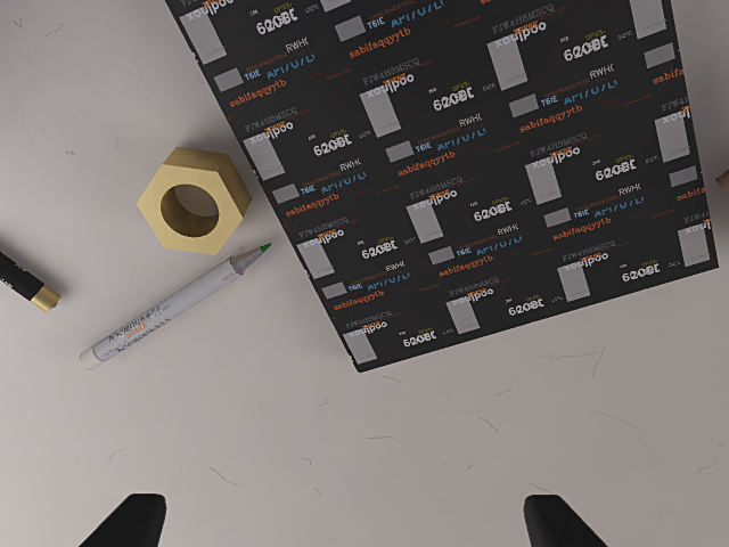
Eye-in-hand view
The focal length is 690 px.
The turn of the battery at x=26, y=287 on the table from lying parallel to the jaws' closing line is 44°.
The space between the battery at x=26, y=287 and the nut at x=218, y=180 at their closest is 7.1 centimetres.
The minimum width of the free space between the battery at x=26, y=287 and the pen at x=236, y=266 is 2.6 centimetres.
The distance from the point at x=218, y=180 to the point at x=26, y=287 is 11.7 centimetres.
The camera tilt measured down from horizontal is 59°.
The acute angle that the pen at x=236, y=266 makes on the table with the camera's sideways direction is 35°.
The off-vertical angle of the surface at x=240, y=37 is 90°.
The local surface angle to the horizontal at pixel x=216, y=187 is 1°.
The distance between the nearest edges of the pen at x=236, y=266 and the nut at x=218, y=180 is 1.0 centimetres.
